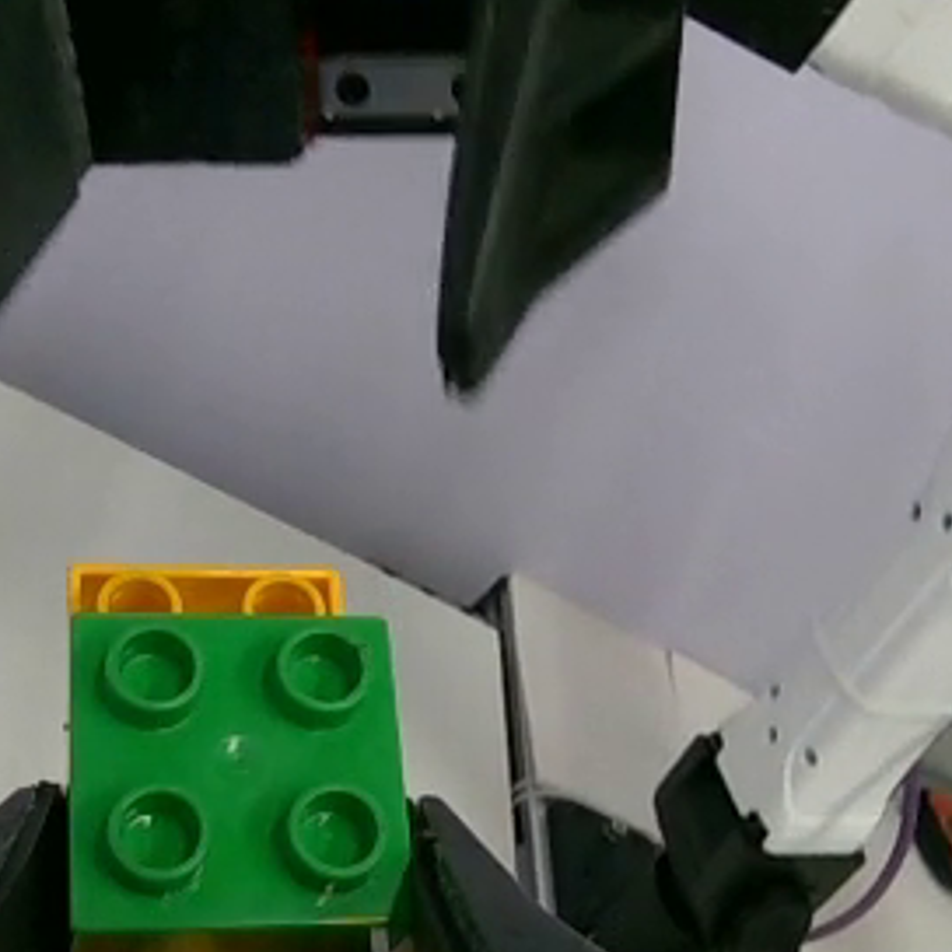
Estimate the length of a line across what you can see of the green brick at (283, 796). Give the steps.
True size ≈ 3.1 cm
Edge pixels: (71, 796), (404, 796)
Apparent size = 404 - 71 = 333 px
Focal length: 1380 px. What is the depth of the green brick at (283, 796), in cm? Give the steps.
Depth = focal length × true size / apparent size = 1380 × 3.1 / 333 = 12.8 cm
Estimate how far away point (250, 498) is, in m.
0.852
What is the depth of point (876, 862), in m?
0.892
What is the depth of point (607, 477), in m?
0.837
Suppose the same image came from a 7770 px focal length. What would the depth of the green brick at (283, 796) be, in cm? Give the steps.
Depth = focal length × true size / apparent size = 7770 × 3.1 / 333 = 72.3 cm
